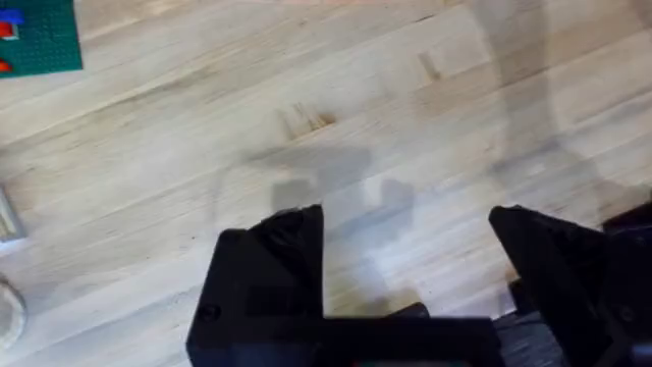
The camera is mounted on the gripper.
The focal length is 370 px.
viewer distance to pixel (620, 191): 0.561 m.
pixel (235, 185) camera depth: 0.523 m.
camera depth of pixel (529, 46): 0.546 m.
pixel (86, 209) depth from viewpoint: 0.511 m.
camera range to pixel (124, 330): 0.517 m.
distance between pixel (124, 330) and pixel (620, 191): 0.754 m.
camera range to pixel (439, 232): 0.544 m.
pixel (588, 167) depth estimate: 0.556 m.
